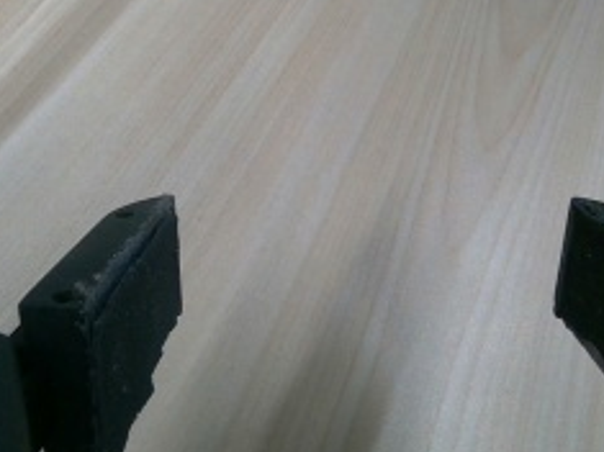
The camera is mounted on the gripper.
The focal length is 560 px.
Input: Looking at this photo, is the spot at pixel x=250, y=1 or the spot at pixel x=433, y=448 farther from where the picture was taken? Reply in plain English.
Output: It's the spot at pixel x=250, y=1.
Input: Could you estimate how far the spot at pixel x=1, y=240 is from the camera? Reply in plain English.
Output: 13.5 cm.
Input: Along the camera's viewing axis, how much farther is the spot at pixel x=564, y=11 than the spot at pixel x=160, y=301? Reply in plain English.
Output: 12.3 cm more distance.
